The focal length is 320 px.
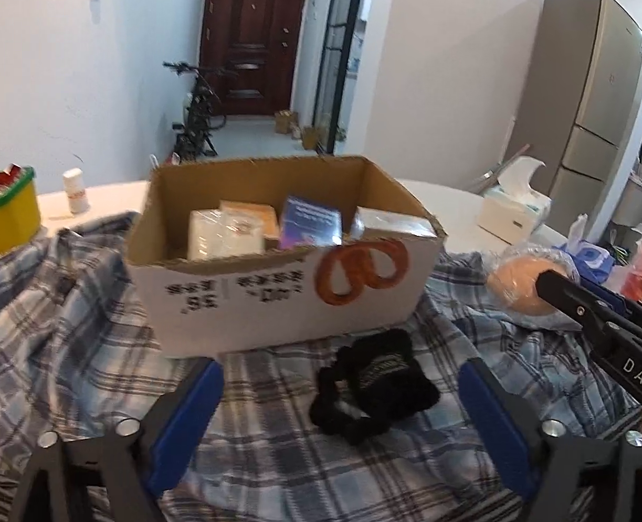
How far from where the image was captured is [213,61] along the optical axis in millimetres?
3211

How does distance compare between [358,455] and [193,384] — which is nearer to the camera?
[193,384]

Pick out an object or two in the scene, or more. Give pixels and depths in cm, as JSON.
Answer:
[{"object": "plaid shirt", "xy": [79, 337], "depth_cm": 18.4}, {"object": "box", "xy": [284, 300], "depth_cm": 21.3}, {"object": "bun", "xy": [517, 284], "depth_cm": 16.7}, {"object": "black scrunchie", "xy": [373, 389], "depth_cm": 18.5}]

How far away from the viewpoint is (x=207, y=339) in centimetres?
21.5

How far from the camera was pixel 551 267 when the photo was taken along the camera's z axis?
0.167 metres

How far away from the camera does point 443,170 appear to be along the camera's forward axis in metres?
1.747

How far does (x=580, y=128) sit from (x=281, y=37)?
3.408m

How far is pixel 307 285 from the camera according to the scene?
8.27 inches

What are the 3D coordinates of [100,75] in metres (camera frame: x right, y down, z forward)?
(-0.940, -0.780, 0.952)

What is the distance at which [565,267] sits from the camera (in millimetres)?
168

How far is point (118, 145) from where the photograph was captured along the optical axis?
4.257 feet

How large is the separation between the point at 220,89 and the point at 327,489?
164.52 inches

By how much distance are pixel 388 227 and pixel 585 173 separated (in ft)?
6.104

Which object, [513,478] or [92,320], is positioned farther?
[92,320]

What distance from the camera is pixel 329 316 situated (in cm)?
23.6

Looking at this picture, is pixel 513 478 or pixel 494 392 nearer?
pixel 513 478

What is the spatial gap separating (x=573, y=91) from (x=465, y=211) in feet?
4.740

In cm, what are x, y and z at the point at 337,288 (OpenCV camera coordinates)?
(1.1, 1.9, 22.0)
